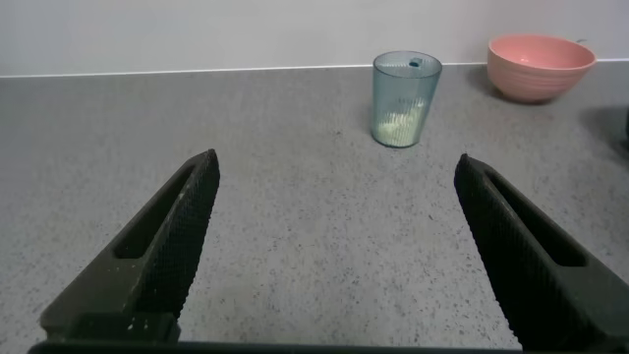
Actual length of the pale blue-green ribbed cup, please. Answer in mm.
~128 mm
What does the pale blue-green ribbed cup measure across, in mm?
~73 mm
